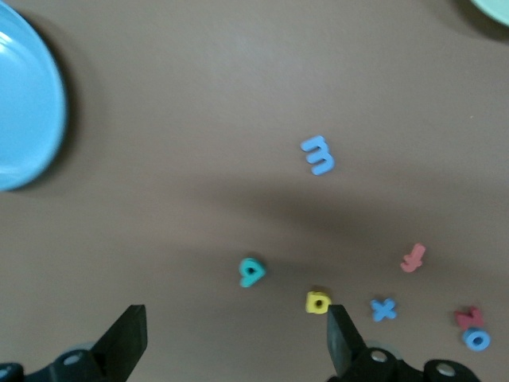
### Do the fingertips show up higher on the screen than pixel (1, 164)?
No.

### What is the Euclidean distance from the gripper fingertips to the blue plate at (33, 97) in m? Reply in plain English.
The gap is 0.326 m.

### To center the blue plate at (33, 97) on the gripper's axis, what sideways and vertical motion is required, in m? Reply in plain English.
Move the gripper 0.229 m left and 0.151 m up.

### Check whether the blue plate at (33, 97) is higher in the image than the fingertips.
Yes.

